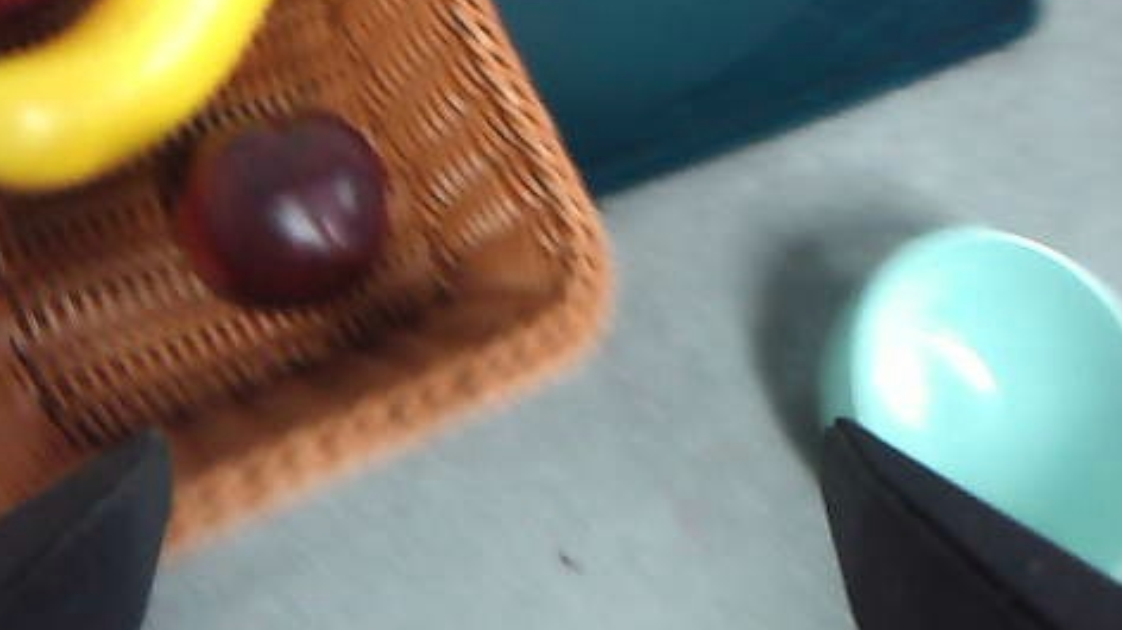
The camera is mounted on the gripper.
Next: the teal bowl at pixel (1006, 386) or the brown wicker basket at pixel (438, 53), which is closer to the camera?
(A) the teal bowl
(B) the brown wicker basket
(B) the brown wicker basket
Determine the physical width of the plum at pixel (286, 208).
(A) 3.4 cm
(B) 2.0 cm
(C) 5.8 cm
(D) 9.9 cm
(C) 5.8 cm
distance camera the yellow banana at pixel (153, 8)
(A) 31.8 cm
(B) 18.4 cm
(A) 31.8 cm
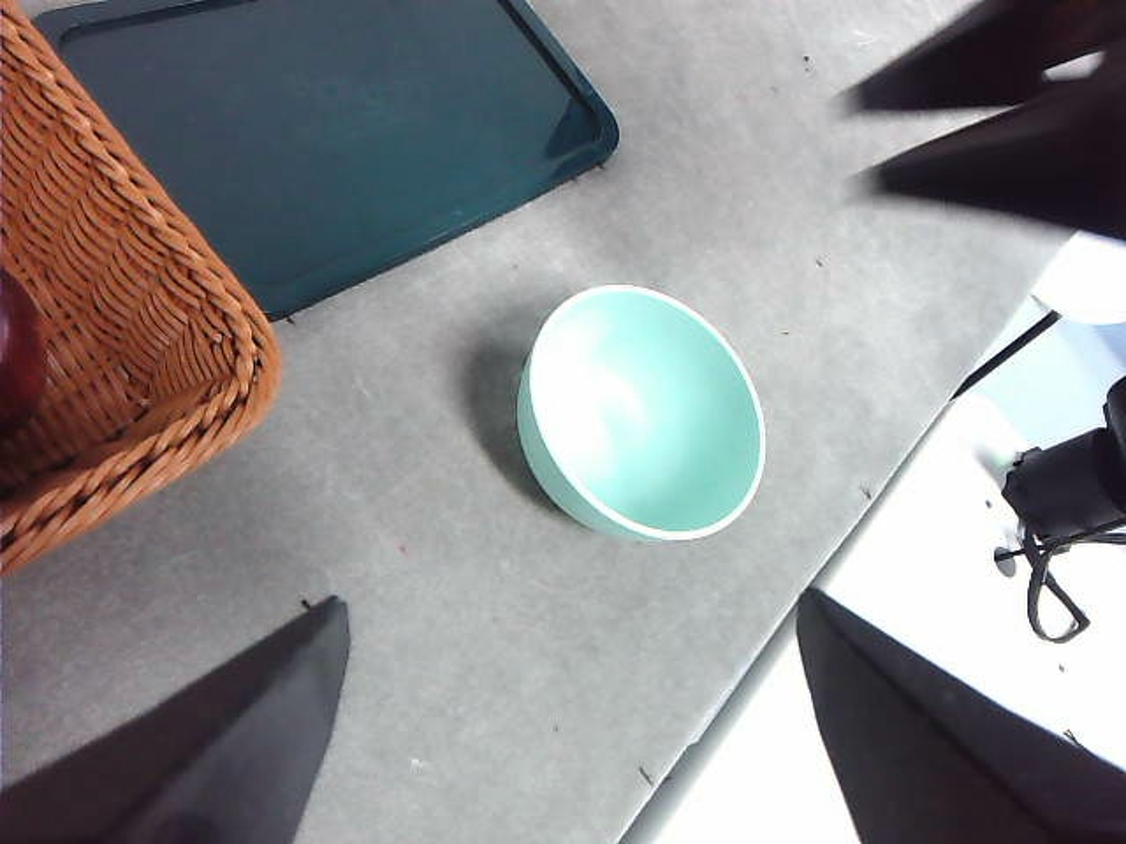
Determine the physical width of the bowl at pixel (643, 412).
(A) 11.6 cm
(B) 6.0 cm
(A) 11.6 cm
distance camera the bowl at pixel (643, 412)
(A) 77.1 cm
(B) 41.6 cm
(B) 41.6 cm
